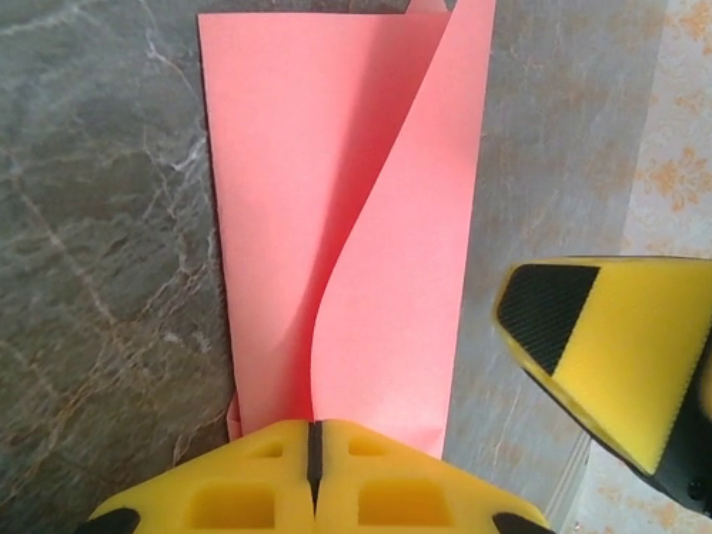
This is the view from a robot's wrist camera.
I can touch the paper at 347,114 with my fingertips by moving 0.5cm to the right, 5.0cm up and 2.6cm forward.
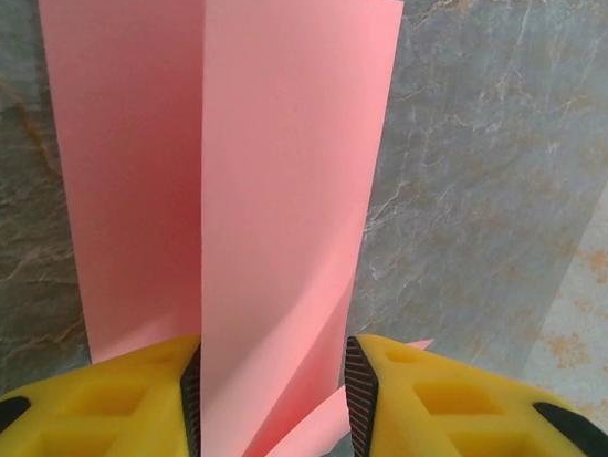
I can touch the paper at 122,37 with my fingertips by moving 2.8cm to the left, 6.3cm up and 1.1cm forward.
